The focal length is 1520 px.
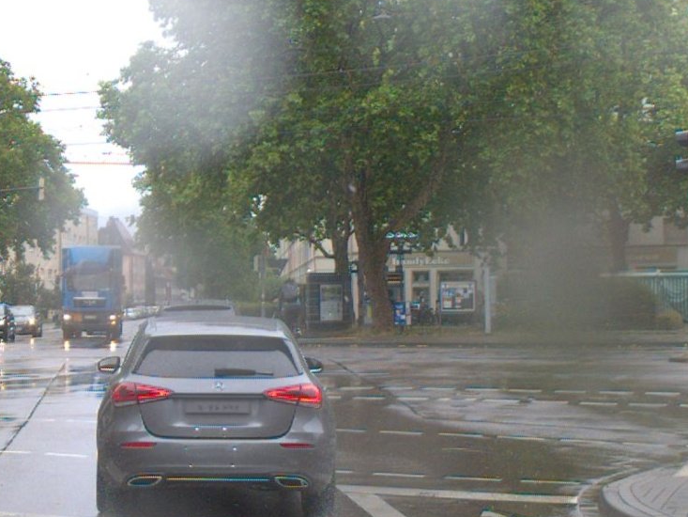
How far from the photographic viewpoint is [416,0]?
54.5 meters

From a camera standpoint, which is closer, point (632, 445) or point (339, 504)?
point (339, 504)

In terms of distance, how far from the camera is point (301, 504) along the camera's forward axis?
10.5 meters

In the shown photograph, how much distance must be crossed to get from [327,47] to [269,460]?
151ft

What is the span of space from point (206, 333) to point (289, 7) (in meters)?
45.4

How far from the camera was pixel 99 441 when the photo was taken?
10.3 metres

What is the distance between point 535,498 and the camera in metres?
12.6

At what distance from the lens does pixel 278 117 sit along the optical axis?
181 feet

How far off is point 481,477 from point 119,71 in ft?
158

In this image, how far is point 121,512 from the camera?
10324 mm

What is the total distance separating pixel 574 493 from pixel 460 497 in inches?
38.3

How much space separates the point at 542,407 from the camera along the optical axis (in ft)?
69.9

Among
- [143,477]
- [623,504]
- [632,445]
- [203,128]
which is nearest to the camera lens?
[143,477]

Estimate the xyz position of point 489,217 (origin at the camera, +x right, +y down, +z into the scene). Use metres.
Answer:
(6.20, -1.66, 66.35)

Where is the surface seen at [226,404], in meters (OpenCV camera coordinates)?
(-0.81, 0.97, 10.54)

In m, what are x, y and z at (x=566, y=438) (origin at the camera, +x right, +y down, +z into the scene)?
(2.56, 1.99, 17.94)

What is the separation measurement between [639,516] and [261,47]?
46.8m

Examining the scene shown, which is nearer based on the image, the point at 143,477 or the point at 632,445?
the point at 143,477

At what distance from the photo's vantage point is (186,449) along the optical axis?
10.3m

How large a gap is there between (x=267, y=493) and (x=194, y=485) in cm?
66

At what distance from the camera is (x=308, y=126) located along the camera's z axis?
182 feet

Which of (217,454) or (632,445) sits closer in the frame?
(217,454)

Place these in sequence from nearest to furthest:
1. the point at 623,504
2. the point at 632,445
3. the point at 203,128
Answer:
the point at 623,504, the point at 632,445, the point at 203,128
